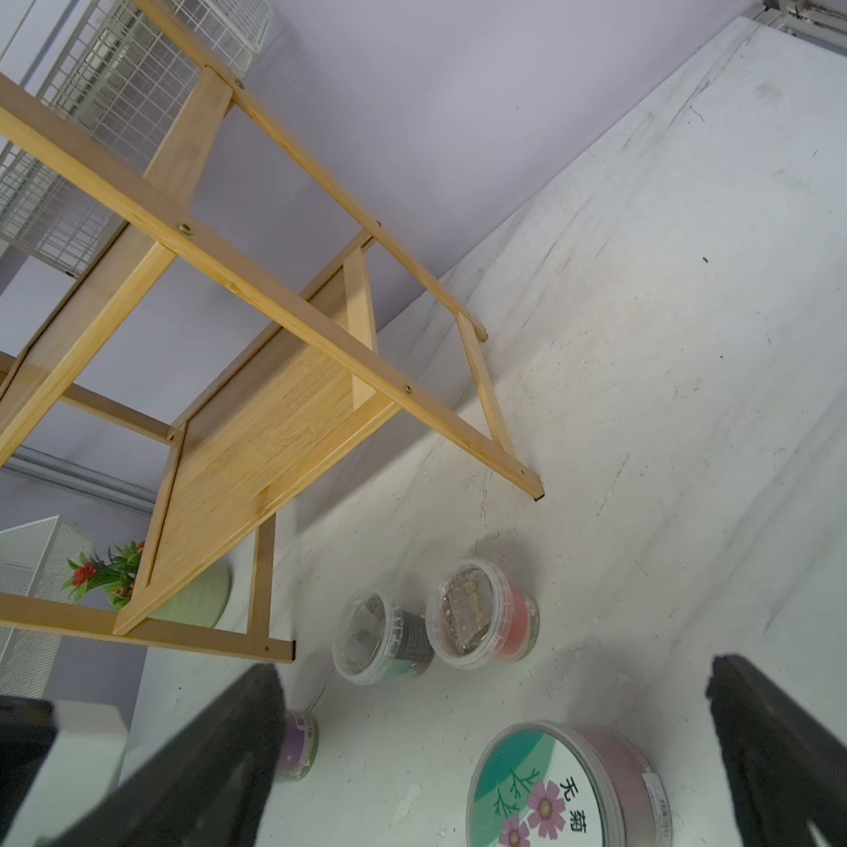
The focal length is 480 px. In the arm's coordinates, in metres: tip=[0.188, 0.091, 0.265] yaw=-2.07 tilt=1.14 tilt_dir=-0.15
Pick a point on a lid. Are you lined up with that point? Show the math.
Lid: at (540, 795)
Where the gripper would land if it went straight down: (767, 721)
Error right in the image ≈ -0.096 m
Error up in the image ≈ -0.032 m
Image right, in the arm's axes = (cos(yaw), sin(yaw)) = (cos(-2.07), sin(-2.07)) = (-0.479, -0.878)
Image up, in the arm's axes = (-sin(yaw), cos(yaw)) = (0.878, -0.479)
Move = error right * image right + error up * image up = -0.096 * (-0.479, -0.878) + (-0.032) * (0.878, -0.479) = (0.018, 0.100) m
New position = tip + move = (0.188, 0.091) + (0.018, 0.100) = (0.206, 0.191) m
Length of the move = sqrt(0.018^2 + 0.100^2) = 0.102 m
Lined up (within 0.02 m)? 0.102 >= 0.02, so no
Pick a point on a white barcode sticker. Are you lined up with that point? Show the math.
White barcode sticker: at (649, 778)
Where the gripper would land if it went straight down: (767, 721)
Error right in the image ≈ -0.065 m
Error up in the image ≈ -0.026 m
Image right, in the arm's axes = (cos(yaw), sin(yaw)) = (cos(-2.07), sin(-2.07)) = (-0.479, -0.878)
Image up, in the arm's axes = (-sin(yaw), cos(yaw)) = (0.878, -0.479)
Move = error right * image right + error up * image up = -0.065 * (-0.479, -0.878) + (-0.026) * (0.878, -0.479) = (0.008, 0.070) m
New position = tip + move = (0.188, 0.091) + (0.008, 0.070) = (0.196, 0.161) m
Length of the move = sqrt(0.008^2 + 0.070^2) = 0.070 m
Lined up (within 0.02 m)? 0.070 >= 0.02, so no
